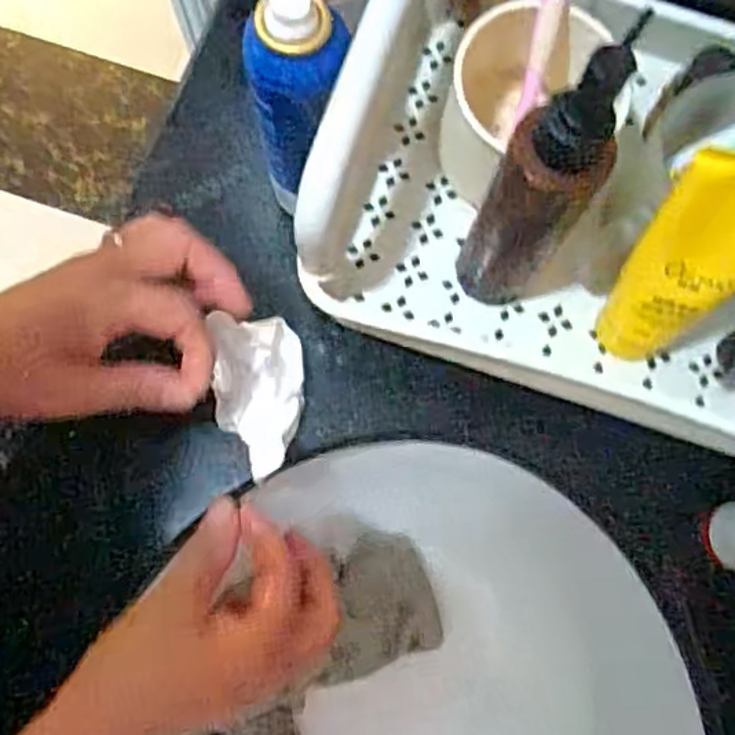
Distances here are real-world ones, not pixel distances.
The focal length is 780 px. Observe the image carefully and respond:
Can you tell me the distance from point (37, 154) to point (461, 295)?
1.07 meters

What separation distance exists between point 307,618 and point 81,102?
1.17 meters

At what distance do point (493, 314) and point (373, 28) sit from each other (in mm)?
159

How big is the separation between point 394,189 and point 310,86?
0.301ft

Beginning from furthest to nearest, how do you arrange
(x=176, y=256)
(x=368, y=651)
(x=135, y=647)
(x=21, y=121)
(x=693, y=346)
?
(x=21, y=121) → (x=368, y=651) → (x=693, y=346) → (x=176, y=256) → (x=135, y=647)

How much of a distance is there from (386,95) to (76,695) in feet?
1.11

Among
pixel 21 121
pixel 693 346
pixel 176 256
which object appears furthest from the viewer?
pixel 21 121

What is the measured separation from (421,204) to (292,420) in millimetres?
141

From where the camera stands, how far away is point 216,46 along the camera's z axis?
487mm

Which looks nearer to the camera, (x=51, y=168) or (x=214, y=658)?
(x=214, y=658)

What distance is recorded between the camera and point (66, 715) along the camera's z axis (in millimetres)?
322

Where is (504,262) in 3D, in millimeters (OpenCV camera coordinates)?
(69, -53, 391)

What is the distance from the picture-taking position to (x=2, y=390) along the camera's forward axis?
1.131 feet

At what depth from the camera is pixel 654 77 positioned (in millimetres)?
449

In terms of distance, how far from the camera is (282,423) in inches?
16.51

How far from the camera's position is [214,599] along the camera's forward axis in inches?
13.69

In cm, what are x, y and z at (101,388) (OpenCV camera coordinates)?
(-12.3, 1.0, 35.9)

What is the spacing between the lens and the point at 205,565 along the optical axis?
0.35 meters

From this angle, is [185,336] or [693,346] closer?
[185,336]

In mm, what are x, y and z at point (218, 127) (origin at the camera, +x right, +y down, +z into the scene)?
(-92, -148, 481)

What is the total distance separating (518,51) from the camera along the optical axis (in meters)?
0.44

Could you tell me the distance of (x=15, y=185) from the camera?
4.103ft

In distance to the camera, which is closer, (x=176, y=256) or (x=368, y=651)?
(x=176, y=256)
